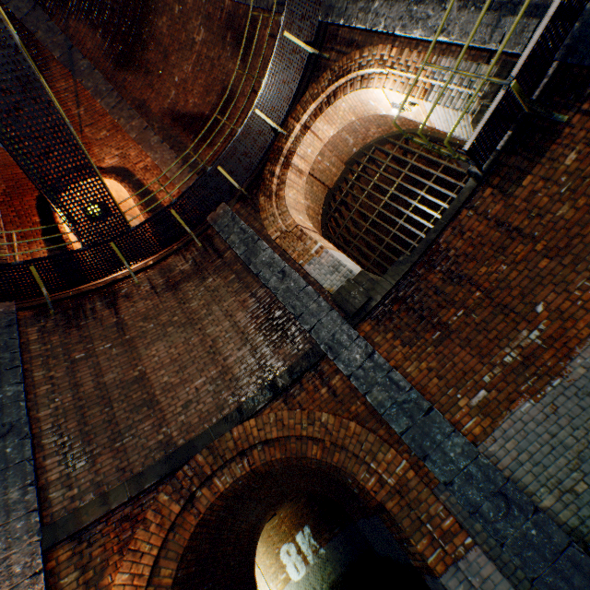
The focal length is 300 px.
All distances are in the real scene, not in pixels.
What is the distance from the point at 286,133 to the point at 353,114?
5.65 ft

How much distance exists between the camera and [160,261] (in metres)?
7.95

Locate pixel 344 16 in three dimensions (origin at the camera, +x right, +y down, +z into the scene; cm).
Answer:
(104, -587, 621)

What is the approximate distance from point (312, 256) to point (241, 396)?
317 centimetres

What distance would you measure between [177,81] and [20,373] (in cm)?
919

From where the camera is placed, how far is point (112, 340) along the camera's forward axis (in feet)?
21.1

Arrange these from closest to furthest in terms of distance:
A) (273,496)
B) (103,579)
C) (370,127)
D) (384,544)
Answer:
(103,579) < (370,127) < (384,544) < (273,496)

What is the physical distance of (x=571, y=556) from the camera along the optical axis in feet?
10.9

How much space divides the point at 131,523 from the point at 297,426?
108 inches

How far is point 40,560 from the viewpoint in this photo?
3.72 meters

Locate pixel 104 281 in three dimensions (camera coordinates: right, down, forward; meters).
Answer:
(-4.83, -0.34, 7.49)

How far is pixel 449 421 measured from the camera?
441cm

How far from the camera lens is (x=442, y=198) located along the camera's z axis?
14117 millimetres

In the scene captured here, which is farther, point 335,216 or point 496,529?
point 335,216

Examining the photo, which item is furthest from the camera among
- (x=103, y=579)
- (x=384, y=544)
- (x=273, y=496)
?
(x=273, y=496)

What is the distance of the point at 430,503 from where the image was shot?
401 cm

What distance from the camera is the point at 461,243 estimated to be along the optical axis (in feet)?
16.3

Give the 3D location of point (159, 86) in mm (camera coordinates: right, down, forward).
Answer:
(-4361, -6697, 9461)

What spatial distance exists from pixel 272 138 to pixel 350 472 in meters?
7.80

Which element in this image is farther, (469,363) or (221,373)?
(221,373)

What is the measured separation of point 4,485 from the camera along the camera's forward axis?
165 inches

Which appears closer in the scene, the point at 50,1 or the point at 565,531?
the point at 565,531

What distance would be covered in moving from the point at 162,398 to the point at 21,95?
18.4 ft
